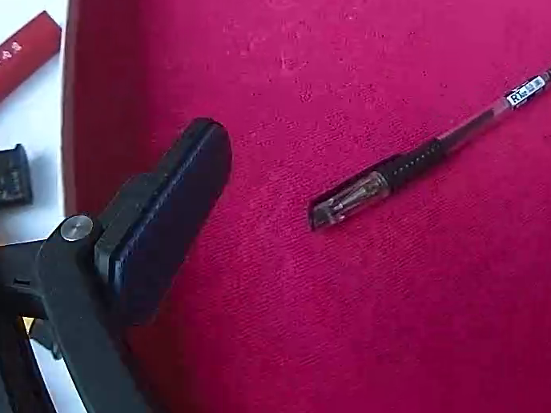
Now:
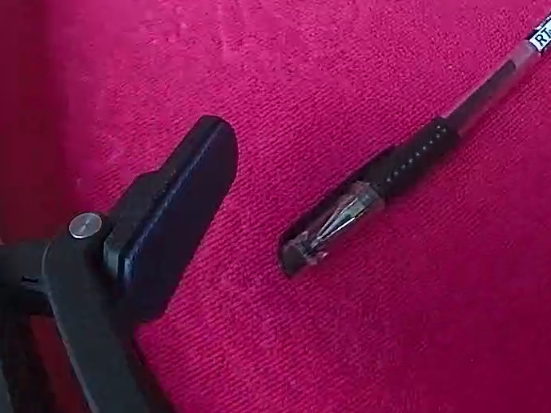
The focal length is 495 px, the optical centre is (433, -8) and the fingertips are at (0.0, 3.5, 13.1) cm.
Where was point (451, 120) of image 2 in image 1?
[442, 142]
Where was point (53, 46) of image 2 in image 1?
[138, 38]
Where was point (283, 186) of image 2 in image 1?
[315, 169]
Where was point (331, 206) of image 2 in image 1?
[350, 185]
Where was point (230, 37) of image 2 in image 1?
[288, 58]
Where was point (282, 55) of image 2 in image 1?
[325, 78]
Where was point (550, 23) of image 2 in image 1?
[523, 88]
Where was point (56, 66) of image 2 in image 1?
[139, 54]
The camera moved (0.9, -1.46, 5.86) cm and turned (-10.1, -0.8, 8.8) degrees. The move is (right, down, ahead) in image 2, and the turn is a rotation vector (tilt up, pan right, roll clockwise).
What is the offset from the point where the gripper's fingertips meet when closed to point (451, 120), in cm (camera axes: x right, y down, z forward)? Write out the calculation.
Match in image 1: (442, 142)
Lens distortion: small
Without the rotation = (442, 142) rotated by (10.1, 0.8, -8.8) degrees = (464, 48)
Disparity in y = 48 - 120 = -72 px
Pixels from centre = 48 - (-8) = 56 px
Depth = (focal length * move down - pixels from centre * move ahead) / disparity = (495 * (-1.46) - 56 * 5.86) / (-72) = (-722.7 - 328.16) / (-72) = -1050.86 / (-72) = 14.6 cm
Right of the camera = (x - centre x) * depth / focal length = (451 - 433) * 14.6 / 495 = 0.5 cm
Down from the camera = (y - centre y) * depth / focal length = (120 - (-8)) * 14.6 / 495 = 3.8 cm
Offset = (right, down, depth) - fingertips = (0.5, 3.8, 14.6) - (0.0, 3.5, 13.1) = (0.5, 0.3, 1.5) cm
Would closing now pinch that exact spot? maybe
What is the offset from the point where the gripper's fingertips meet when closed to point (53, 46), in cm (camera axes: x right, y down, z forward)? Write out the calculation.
Match in image 1: (138, 38)
Lens distortion: too large to triangulate
Depth: about 13.8 cm
Right of the camera: about -13.7 cm
Down from the camera: about 1.9 cm
Offset = (right, down, depth) - fingertips = (-13.7, 1.9, 13.8) - (0.0, 3.5, 13.1) = (-13.7, -1.6, 0.7) cm
Would closing now pinch that exact spot? no
